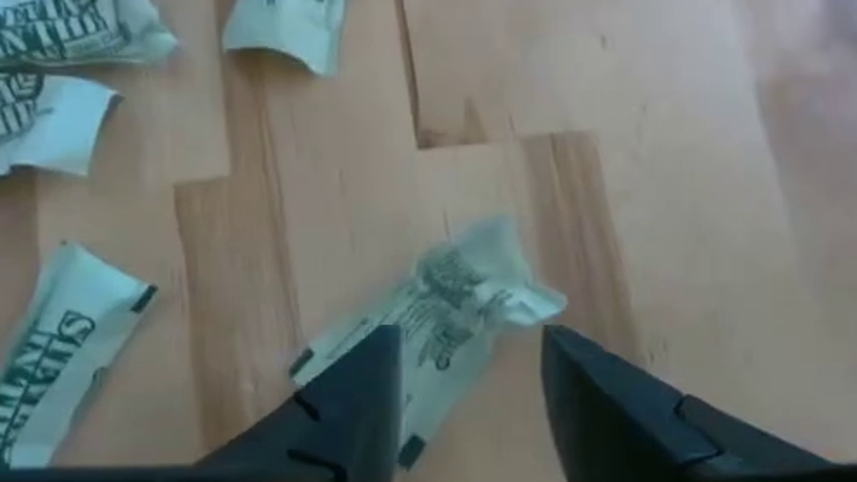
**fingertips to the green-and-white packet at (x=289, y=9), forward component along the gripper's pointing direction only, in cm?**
Approx. 4.5cm.

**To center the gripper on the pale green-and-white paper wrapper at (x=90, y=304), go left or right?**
Left.

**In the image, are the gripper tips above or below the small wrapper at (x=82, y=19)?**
The gripper tips appear below the small wrapper at (x=82, y=19) in the image.

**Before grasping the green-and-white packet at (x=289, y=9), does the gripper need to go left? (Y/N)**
Y

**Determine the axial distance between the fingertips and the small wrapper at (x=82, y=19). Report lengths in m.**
About 0.038m, forward only.

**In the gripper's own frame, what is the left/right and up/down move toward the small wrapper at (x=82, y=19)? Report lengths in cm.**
Go 8.7cm left and 6.2cm up.

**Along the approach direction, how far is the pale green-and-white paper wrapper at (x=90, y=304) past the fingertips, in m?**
0.011m along the approach axis.

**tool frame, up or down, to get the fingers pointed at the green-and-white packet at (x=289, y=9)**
The gripper should go up.

